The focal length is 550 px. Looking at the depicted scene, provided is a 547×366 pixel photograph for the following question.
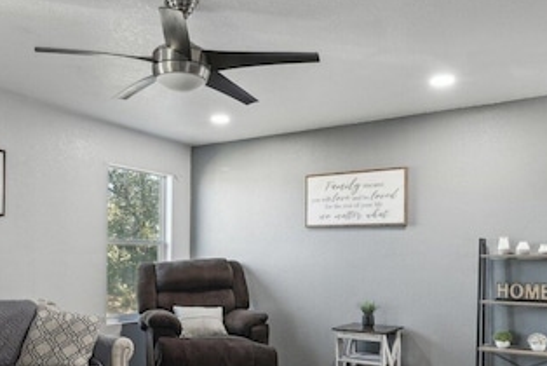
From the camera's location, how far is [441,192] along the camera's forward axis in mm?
4691

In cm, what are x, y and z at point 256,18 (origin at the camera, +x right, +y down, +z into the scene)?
(-10, -83, 296)

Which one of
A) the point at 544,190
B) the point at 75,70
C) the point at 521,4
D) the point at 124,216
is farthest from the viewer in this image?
the point at 124,216

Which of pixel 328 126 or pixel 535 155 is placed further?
pixel 328 126

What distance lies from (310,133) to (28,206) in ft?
8.66

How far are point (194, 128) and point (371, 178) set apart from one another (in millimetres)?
1702

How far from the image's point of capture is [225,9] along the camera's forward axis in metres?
2.85

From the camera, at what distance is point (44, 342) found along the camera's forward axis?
11.4ft

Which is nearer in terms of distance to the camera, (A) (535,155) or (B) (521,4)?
(B) (521,4)

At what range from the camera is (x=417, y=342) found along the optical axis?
4.59 m

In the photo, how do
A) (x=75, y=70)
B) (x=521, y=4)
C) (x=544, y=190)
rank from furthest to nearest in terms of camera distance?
(x=544, y=190)
(x=75, y=70)
(x=521, y=4)

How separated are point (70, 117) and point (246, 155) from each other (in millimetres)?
1827

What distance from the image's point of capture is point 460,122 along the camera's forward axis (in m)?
4.70

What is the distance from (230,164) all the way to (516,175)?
2.69 m

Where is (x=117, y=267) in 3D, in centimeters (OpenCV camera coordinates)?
(-147, 80, 503)

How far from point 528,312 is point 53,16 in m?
3.81

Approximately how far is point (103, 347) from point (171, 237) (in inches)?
86.3

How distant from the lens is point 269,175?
5.57m

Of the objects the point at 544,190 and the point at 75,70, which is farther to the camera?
the point at 544,190

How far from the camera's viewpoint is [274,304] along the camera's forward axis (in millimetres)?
5362

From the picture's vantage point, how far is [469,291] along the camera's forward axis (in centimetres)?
447

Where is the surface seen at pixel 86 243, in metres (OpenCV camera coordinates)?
(-1.63, 0.53, 4.66)

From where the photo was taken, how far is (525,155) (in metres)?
4.42
